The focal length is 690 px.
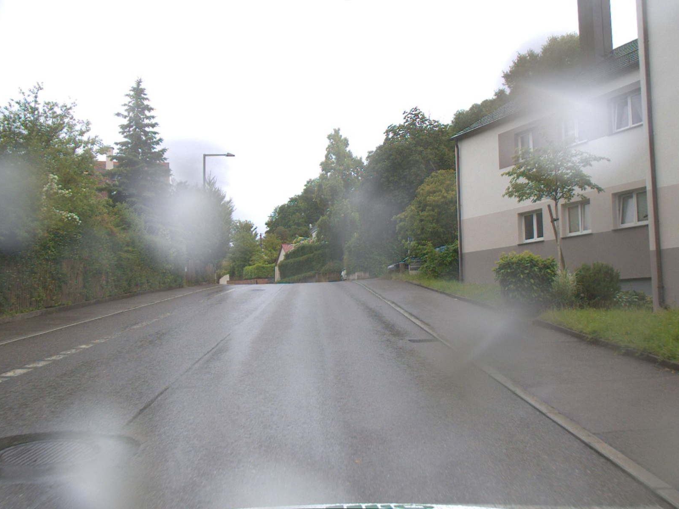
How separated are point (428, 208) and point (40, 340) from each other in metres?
23.9

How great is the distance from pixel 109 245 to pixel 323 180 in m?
53.6

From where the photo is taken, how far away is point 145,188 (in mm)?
32654

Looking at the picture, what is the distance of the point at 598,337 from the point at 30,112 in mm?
20663

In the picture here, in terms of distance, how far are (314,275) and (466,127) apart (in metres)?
48.7

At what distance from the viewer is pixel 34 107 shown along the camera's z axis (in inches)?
942

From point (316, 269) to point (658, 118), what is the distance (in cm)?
6224

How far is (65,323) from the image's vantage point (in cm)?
1555

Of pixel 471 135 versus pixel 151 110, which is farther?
pixel 151 110

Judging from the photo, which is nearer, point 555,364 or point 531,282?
point 555,364

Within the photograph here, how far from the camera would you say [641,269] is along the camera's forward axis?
1975cm

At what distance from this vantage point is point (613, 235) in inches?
811

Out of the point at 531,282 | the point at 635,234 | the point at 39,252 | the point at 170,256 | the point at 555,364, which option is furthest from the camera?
the point at 170,256

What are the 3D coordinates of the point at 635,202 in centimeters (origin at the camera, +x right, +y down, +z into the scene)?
(874, -148, 2021)

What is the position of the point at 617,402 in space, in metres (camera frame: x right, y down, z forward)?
(2.71, 1.38, 6.67)

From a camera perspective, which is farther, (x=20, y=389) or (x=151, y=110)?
(x=151, y=110)

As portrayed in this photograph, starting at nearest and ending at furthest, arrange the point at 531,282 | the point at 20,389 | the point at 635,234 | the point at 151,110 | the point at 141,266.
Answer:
the point at 20,389, the point at 531,282, the point at 635,234, the point at 141,266, the point at 151,110

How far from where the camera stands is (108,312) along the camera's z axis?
18696mm

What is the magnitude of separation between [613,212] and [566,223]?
2396 millimetres

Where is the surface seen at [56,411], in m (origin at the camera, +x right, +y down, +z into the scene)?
(-2.81, 1.49, 6.84)

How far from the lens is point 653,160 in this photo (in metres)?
15.5

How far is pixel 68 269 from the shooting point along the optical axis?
1892 cm

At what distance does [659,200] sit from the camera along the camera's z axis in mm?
15304
